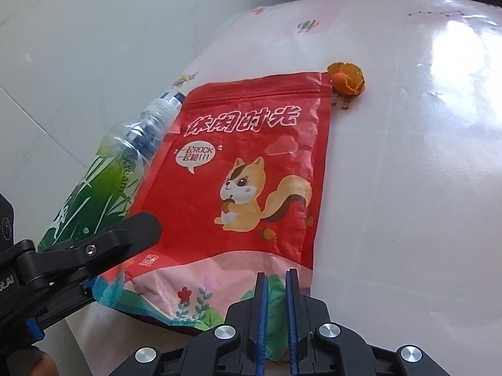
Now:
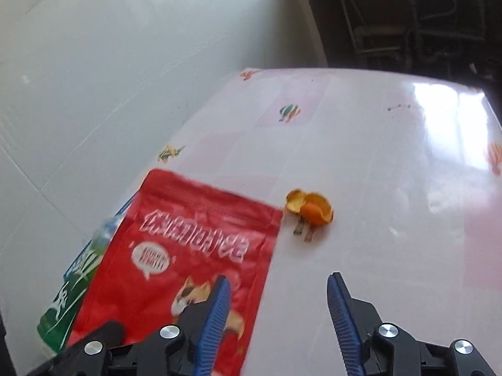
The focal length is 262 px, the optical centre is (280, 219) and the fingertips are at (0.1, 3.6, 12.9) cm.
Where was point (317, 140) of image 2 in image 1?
[341, 38]
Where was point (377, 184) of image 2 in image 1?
[408, 64]
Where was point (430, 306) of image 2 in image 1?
[497, 159]
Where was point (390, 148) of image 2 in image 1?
[417, 38]
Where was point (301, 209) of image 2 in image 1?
[336, 81]
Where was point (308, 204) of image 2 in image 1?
[344, 75]
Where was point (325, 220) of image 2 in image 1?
[355, 92]
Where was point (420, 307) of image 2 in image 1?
[486, 159]
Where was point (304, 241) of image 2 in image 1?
[341, 110]
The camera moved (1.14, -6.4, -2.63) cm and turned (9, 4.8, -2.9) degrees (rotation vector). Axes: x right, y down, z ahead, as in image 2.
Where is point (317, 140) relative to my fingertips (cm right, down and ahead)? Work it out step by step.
In image 1: (341, 38)
Lens distortion: too large to triangulate
Depth ≈ 29.0 cm
Right of the camera ≈ 4.3 cm
Down from the camera ≈ -9.1 cm
From the fingertips = (right, down, depth) - fingertips = (4.3, -9.1, 29.0) - (0.1, 3.6, 12.9) = (4.2, -12.7, 16.1) cm
Would closing now pinch that exact spot? no
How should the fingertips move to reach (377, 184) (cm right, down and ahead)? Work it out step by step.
In image 1: (408, 64)
Lens distortion: too large to triangulate
Depth ≈ 21.9 cm
Right of the camera ≈ 8.6 cm
Down from the camera ≈ -3.1 cm
From the fingertips = (right, down, depth) - fingertips = (8.6, -3.1, 21.9) - (0.1, 3.6, 12.9) = (8.5, -6.7, 9.0) cm
Would closing now pinch that exact spot? no
